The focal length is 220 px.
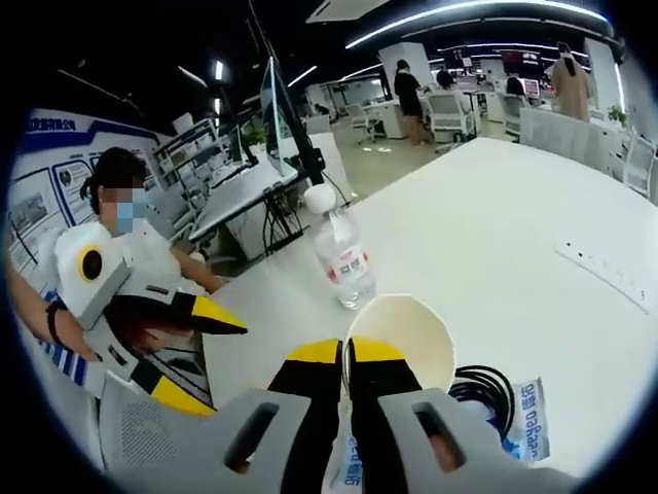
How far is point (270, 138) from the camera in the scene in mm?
448

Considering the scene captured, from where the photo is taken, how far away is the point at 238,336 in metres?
0.311

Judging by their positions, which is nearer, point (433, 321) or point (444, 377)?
point (444, 377)

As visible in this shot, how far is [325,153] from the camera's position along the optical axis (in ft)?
6.341

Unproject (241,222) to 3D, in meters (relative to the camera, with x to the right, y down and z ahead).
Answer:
(-0.812, -0.155, 1.689)

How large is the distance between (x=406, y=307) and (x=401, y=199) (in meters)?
0.419

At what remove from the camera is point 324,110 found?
4.456 m

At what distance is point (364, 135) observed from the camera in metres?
4.248

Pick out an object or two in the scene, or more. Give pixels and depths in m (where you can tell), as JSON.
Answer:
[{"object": "cup", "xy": [403, 329], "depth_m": 0.117}, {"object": "bottle", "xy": [339, 252], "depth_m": 0.230}, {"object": "cable", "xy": [483, 389]}]

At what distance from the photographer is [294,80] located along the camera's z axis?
3.946 meters

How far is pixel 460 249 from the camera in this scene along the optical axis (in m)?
0.319

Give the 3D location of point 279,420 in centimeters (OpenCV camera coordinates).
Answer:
(-1.6, 4.9, 4.3)

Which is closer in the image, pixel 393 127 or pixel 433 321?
pixel 433 321

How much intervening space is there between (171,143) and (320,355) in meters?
5.100

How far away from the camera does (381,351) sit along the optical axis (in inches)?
3.45

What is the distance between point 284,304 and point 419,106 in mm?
3638

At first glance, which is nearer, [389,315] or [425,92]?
[389,315]

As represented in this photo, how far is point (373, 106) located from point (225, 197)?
4.295 meters
